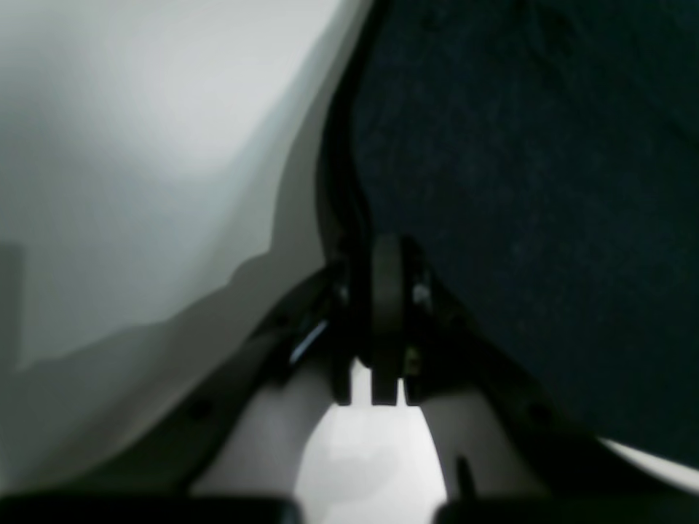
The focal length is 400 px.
The surface at (x=255, y=303) to the surface at (x=222, y=342), how far? Measure in cm. Return JSON. Answer: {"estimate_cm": 1.4}
I'd like the distance from the camera to the surface at (x=141, y=276). Measure in cm. Return JSON. Answer: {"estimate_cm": 11.0}
Estimate how far the surface at (x=62, y=181) lies from the surface at (x=145, y=65) in the physical scene. Measure in cm. Return JSON. Answer: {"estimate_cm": 3.7}
How much is the distance from the surface at (x=149, y=21) to the surface at (x=141, y=276)? Measure in cm. Return JSON. Answer: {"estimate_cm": 6.8}
How much distance separates the camera from the surface at (x=255, y=303)? Measure in cm. Return JSON. Answer: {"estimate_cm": 12.0}
What distance is the surface at (x=145, y=65) from the camera at? Measure in cm. Return JSON. Answer: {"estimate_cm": 10.8}
What depth does the camera see the surface at (x=149, y=21) at? Measure in cm. Return JSON. Answer: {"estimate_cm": 10.8}
camera to the surface at (x=202, y=326) distance pls
Measure in cm. Return JSON. Answer: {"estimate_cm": 11.5}
